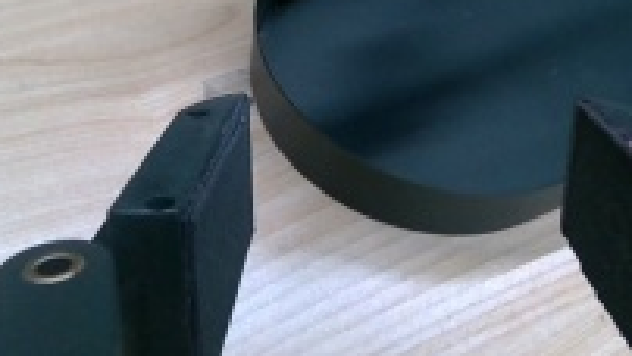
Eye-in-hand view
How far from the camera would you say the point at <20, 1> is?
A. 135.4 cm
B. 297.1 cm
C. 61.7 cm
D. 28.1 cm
D. 28.1 cm
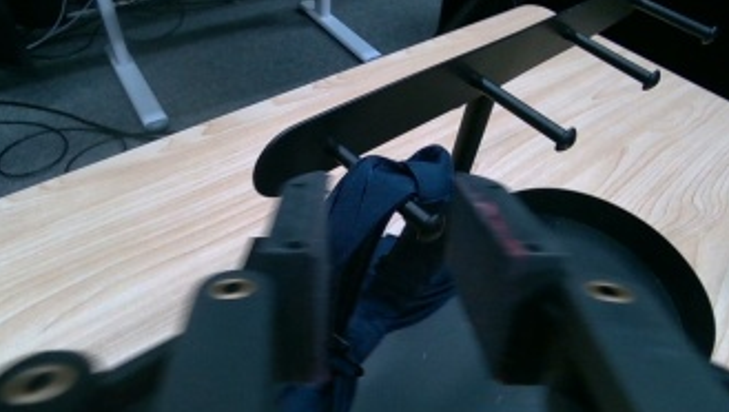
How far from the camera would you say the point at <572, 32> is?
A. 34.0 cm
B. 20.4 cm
B. 20.4 cm
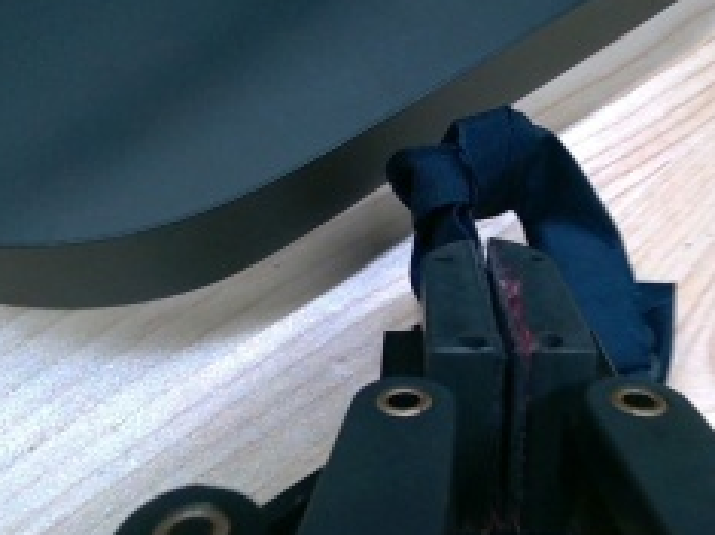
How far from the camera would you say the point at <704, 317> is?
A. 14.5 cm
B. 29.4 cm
A. 14.5 cm
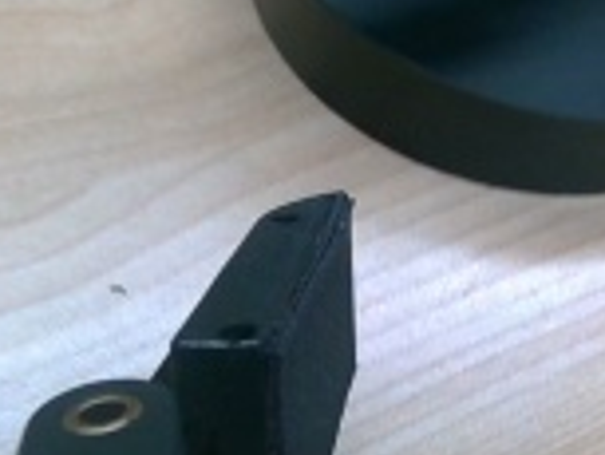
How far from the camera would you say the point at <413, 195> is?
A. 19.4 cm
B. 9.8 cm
A. 19.4 cm
